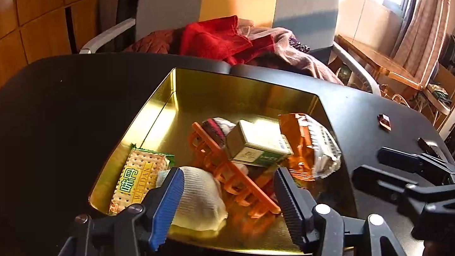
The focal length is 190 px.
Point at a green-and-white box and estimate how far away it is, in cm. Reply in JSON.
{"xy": [258, 145], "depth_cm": 18.0}
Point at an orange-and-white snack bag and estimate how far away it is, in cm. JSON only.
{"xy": [311, 145], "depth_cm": 21.5}
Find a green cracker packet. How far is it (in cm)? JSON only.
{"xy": [138, 176], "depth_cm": 19.7}
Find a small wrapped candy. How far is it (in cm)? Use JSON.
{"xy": [385, 121], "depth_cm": 38.8}
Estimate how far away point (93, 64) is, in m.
0.449
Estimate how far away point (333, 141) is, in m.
0.230
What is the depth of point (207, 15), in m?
0.887
